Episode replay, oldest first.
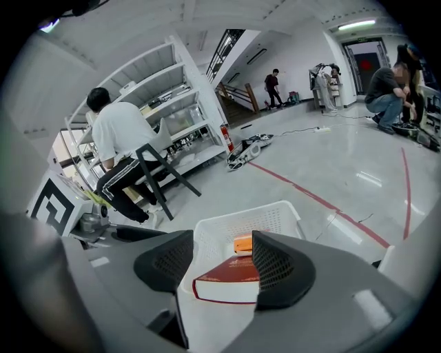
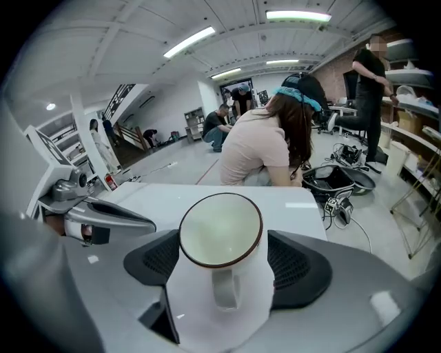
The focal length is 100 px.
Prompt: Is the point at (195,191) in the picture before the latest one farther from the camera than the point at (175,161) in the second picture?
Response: Nope.

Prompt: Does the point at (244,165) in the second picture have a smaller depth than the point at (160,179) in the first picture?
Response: Yep.

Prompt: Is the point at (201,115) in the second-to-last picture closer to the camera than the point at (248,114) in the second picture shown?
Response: Nope.

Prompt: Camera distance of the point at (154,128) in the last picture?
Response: 14.8 feet.

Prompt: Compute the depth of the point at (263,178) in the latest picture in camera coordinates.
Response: 1.6 feet.

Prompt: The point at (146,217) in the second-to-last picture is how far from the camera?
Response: 2.5 feet.

